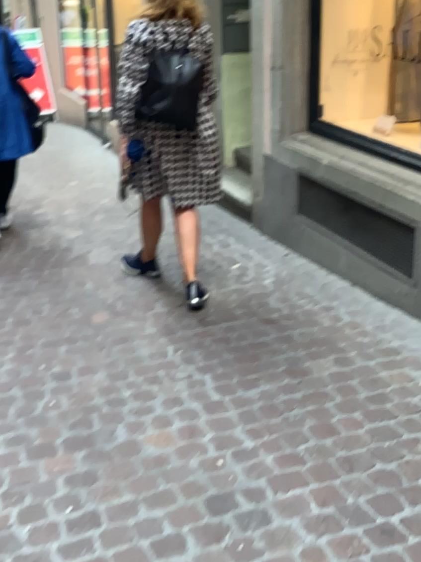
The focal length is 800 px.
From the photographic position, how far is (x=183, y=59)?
136 inches

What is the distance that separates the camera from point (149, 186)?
3754 mm

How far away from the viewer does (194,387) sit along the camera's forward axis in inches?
119

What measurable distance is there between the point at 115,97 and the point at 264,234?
153 cm

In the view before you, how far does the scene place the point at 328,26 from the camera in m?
4.44

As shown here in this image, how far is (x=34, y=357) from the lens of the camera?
336 centimetres

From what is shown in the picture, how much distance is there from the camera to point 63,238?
497 centimetres

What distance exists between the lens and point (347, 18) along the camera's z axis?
14.4ft

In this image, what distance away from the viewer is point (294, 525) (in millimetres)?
2214

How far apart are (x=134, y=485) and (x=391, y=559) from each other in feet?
2.58

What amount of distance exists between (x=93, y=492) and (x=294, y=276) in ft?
6.56

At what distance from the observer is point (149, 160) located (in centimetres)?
369

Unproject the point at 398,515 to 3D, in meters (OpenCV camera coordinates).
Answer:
(0.51, 0.63, 2.22)

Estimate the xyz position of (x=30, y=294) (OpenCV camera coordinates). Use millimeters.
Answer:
(-910, 66, 4098)

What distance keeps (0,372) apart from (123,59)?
145 cm

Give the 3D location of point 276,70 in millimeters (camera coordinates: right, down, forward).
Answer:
(359, -1150, 4296)

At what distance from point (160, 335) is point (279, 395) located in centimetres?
78
